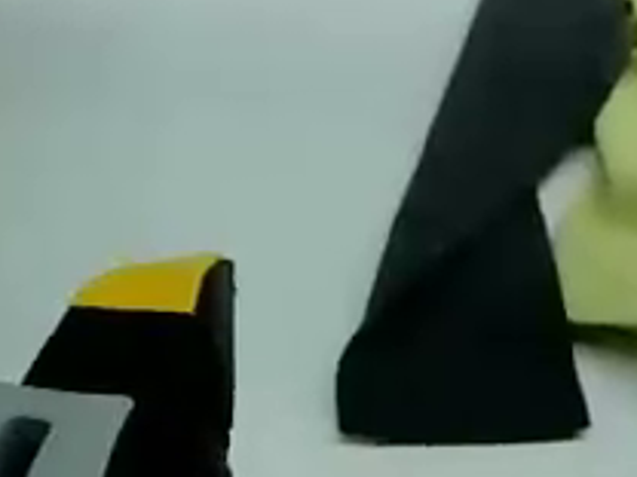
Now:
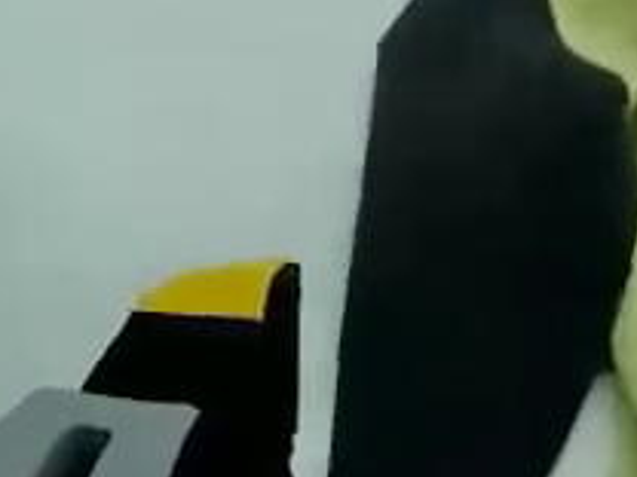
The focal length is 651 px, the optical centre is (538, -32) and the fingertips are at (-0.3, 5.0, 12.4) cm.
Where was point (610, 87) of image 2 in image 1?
[622, 5]
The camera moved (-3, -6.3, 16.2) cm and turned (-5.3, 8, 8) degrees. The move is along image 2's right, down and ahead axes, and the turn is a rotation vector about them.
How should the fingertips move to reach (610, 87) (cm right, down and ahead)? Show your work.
Same point in image 1: (622, 5)
Lens distortion: small
Corrected for the turn = (622, 5) rotated by (5.3, -8, -8) degrees = (531, -61)
Disparity in y = -61 - 87 = -148 px
Pixels from centre = -61 - (-32) = -29 px
Depth = (focal length * move down - pixels from centre * move ahead) / disparity = (651 * (-6.3) - (-29) * 16.2) / (-148) = (-4101.3 - (-469.8)) / (-148) = -3631.5 / (-148) = 24.5 cm
Right of the camera ≈ 2.8 cm
Down from the camera ≈ 4.6 cm
From the fingertips = (right, down, depth) - fingertips = (2.8, 4.6, 24.5) - (-0.3, 5.0, 12.4) = (3.1, -0.4, 12.1) cm
Between the fingers? no
